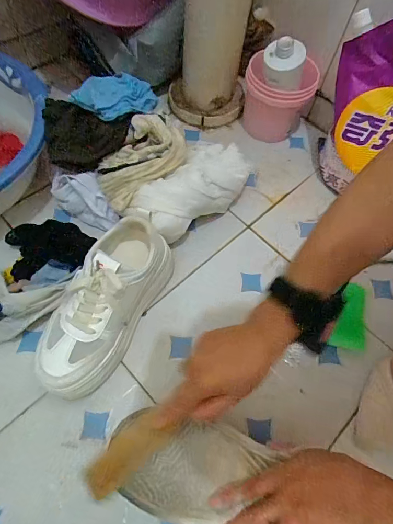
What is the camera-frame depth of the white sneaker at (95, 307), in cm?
44.0
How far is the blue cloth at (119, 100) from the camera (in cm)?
51.5
